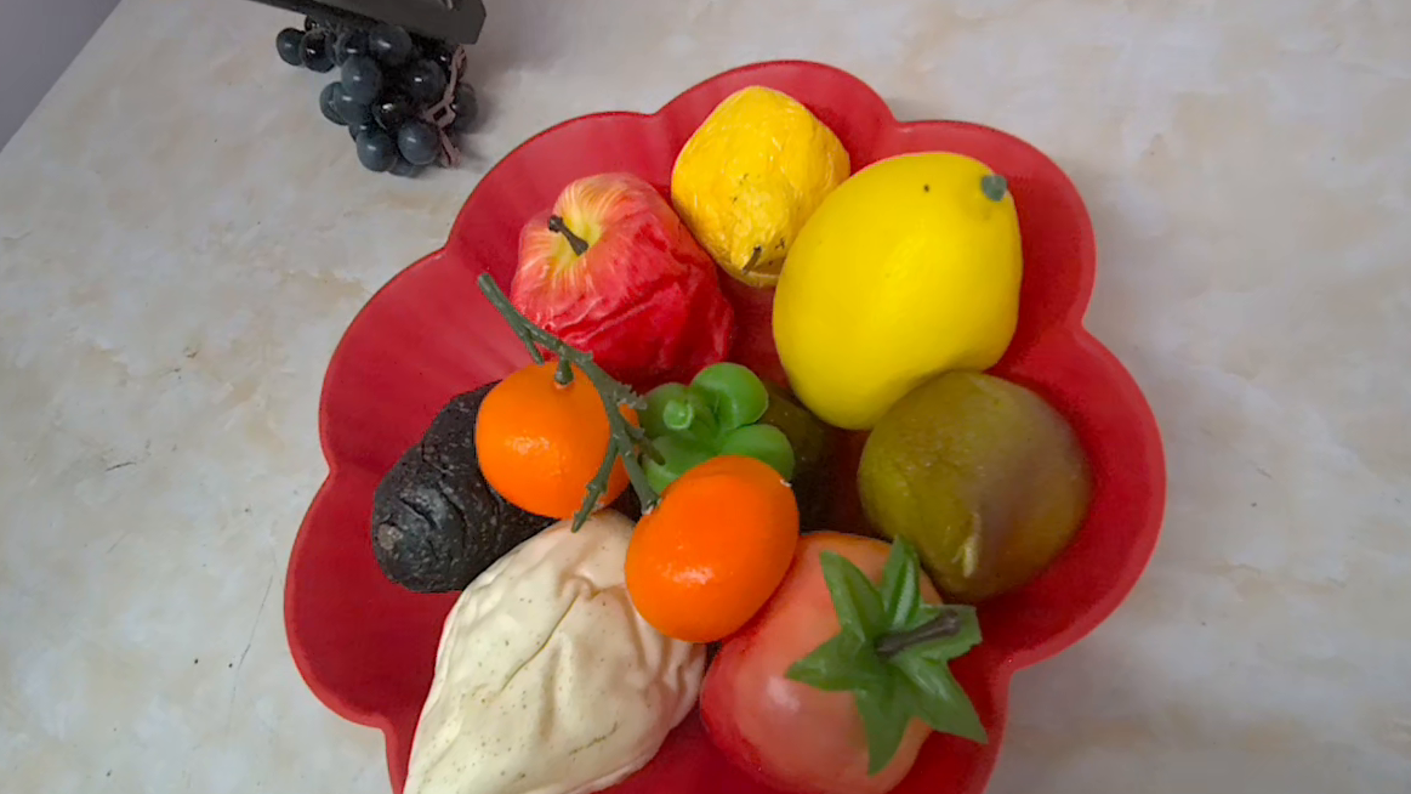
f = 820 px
How far is the big lemon at <900, 271> located from the small lemon at <762, 159>? Roughly is fine. Around 7 centimeters.
Tell me how wide the big lemon at <900, 271> is. Roughly is fine. Around 7 centimeters.
Work out which of the small lemon at <762, 159> and the big lemon at <900, 271> is closer to the camera. The big lemon.
